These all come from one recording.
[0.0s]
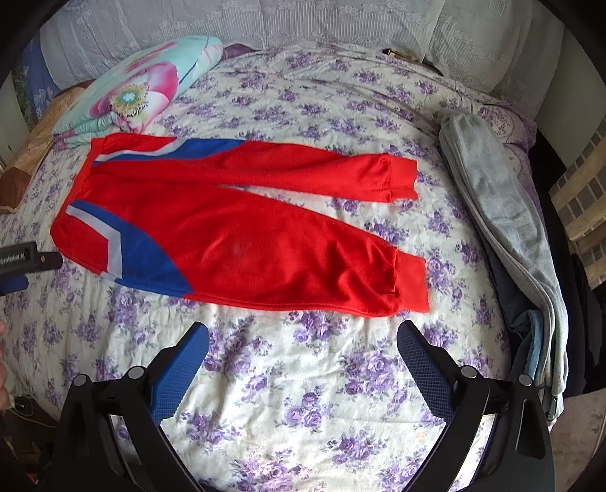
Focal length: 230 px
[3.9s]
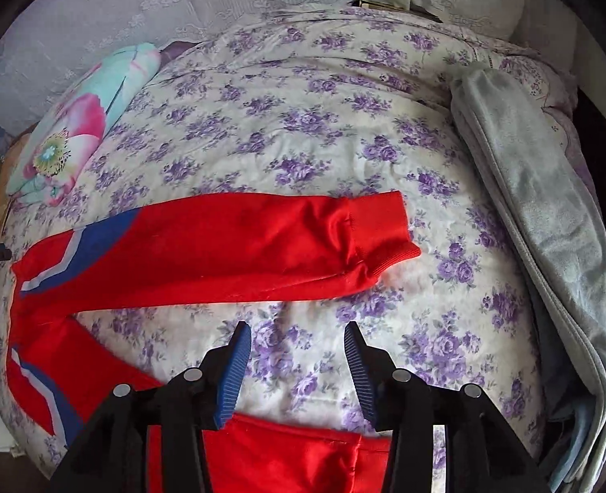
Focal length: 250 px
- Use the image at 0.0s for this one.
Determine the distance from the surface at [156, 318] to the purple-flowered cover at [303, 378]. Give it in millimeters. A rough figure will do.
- ~185 millimetres
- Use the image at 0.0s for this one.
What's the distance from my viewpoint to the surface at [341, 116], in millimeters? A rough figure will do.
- About 426 millimetres from the camera.
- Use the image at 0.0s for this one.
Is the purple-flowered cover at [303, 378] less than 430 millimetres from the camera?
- yes
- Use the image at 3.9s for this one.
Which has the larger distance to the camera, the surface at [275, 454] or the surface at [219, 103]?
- It's the surface at [219, 103].
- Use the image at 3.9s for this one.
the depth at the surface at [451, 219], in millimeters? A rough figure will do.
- 231 millimetres.
